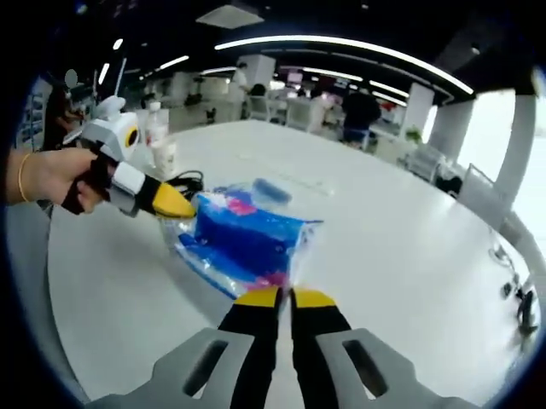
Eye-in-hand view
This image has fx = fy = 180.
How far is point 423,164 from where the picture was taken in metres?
2.27m or so.

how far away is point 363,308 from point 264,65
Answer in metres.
~5.84m

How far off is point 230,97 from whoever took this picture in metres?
The depth is 3.00m.

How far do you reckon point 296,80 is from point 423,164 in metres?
Roughly 2.76m.

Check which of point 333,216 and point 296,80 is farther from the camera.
Point 296,80 is the more distant one.

